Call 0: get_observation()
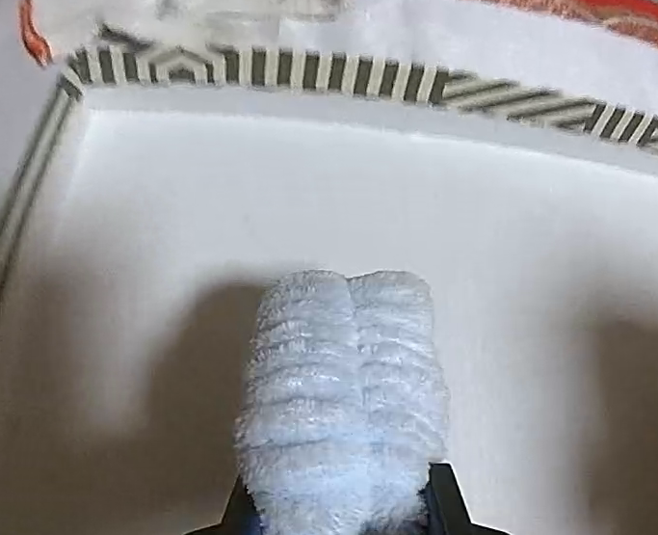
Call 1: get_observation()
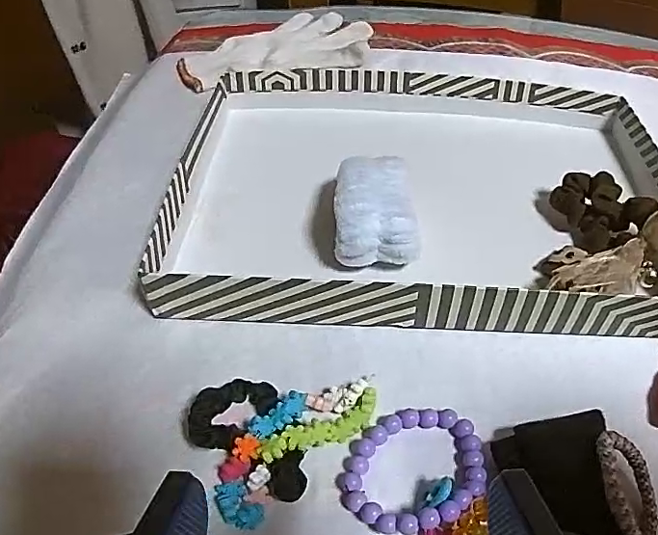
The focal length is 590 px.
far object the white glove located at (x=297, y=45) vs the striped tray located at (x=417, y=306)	the white glove
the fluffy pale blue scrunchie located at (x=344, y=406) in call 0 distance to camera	10.9 cm
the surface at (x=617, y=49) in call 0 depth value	32.9 cm
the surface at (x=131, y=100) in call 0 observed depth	23.3 cm
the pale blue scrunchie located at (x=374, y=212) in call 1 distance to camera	32.2 cm
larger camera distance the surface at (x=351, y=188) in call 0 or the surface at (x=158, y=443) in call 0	the surface at (x=351, y=188) in call 0
